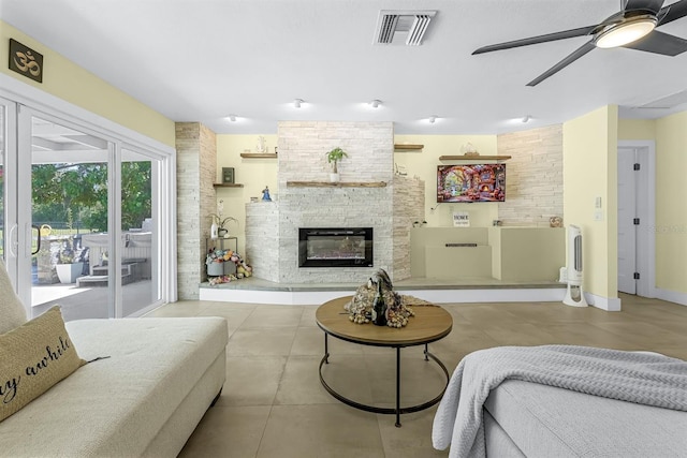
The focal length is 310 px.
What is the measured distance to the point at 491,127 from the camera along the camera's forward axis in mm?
4660

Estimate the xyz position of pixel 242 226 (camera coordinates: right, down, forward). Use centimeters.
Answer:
(-167, -4, 502)

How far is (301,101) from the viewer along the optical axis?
359cm

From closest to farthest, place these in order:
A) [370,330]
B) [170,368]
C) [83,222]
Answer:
[170,368] < [370,330] < [83,222]

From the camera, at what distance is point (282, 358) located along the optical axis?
2.56 meters

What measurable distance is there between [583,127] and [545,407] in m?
4.58

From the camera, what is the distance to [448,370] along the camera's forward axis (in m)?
2.32

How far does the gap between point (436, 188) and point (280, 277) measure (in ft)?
9.44

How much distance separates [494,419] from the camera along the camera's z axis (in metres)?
1.15

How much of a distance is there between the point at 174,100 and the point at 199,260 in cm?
210

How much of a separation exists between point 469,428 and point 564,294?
407 cm

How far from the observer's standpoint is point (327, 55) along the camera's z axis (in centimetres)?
258

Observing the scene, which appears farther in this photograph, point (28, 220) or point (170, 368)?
point (28, 220)

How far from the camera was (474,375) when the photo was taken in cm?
123

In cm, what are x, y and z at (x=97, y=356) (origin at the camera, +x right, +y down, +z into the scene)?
(-116, 60, 144)

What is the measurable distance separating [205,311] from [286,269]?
1.15m

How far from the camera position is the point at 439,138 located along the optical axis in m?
5.12

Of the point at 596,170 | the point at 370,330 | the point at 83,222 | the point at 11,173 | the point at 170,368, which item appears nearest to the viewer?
the point at 170,368

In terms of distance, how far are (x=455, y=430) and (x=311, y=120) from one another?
4.00 metres

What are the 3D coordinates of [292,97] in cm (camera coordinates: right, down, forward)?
(-58, -150, 347)

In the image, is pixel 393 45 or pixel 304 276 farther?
pixel 304 276

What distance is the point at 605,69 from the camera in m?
2.89
